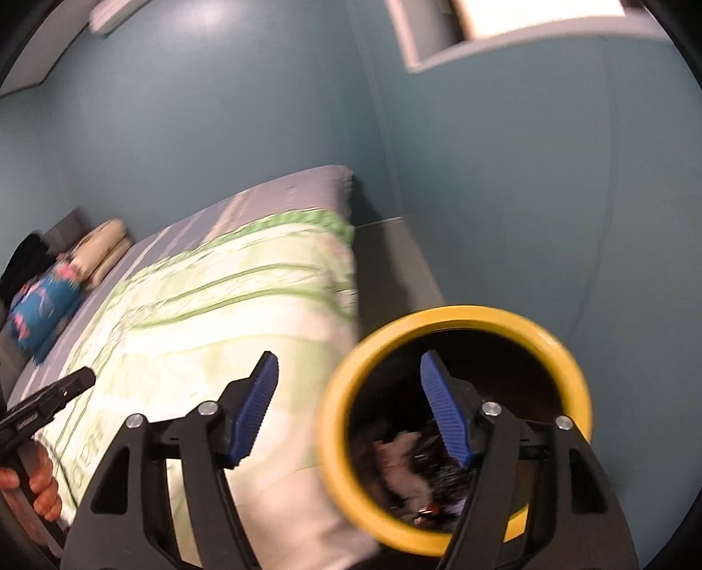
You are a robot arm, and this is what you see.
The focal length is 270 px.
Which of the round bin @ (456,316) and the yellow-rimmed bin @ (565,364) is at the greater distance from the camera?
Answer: the round bin
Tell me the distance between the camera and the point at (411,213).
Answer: 52.7 inches
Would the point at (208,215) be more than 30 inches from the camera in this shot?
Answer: yes
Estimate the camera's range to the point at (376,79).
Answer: 42.9 inches
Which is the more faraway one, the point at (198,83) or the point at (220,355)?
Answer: the point at (198,83)
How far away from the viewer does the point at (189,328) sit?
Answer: 18.7 inches
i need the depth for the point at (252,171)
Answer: 59.1 inches
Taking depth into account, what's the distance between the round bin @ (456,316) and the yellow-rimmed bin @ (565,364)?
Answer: 5.8 inches
